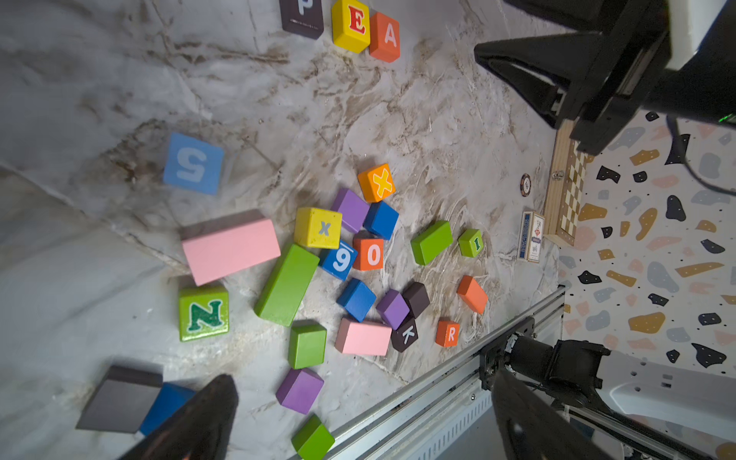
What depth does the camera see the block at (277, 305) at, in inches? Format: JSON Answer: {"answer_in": 8.2}
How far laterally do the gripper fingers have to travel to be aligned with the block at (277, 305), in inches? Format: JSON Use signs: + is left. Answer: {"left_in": 2.8}
